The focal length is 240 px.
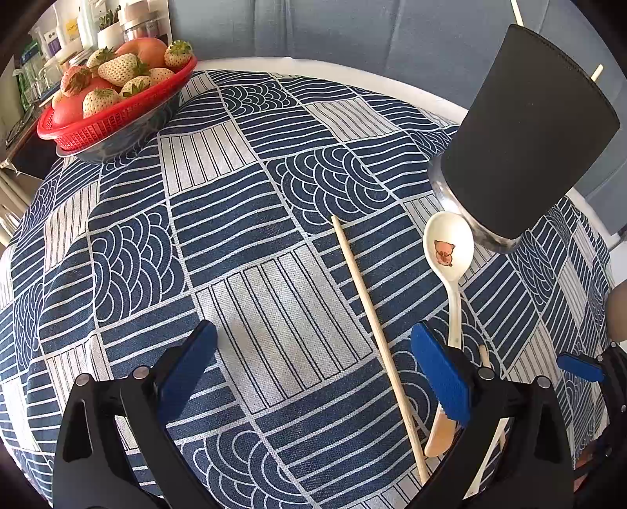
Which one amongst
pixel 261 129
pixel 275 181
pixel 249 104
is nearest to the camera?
pixel 275 181

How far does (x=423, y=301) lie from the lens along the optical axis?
0.437 ft

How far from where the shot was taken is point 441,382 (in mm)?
75

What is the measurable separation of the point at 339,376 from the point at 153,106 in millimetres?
230

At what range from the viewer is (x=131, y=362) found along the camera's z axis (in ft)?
0.32

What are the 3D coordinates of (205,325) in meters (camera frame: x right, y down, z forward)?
(-0.050, 0.033, 0.102)

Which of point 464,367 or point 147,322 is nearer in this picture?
point 464,367

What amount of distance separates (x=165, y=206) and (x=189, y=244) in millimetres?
40

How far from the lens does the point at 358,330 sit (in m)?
0.12

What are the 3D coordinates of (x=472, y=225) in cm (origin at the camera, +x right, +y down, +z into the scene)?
(12.6, -2.3, 16.0)

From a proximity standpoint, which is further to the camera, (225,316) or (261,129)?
(261,129)

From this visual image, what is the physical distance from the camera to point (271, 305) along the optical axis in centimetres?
12.4

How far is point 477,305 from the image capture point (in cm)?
13.6

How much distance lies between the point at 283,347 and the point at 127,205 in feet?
0.50

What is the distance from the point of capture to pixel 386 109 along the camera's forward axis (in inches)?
9.15

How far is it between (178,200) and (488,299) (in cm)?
23.2

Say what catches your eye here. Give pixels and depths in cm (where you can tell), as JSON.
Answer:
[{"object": "black utensil holder", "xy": [528, 132]}, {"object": "blue-grey padded wall", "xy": [352, 31]}, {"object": "wooden chopstick", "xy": [376, 333], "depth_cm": 12.1}]

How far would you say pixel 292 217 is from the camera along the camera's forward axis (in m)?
0.15
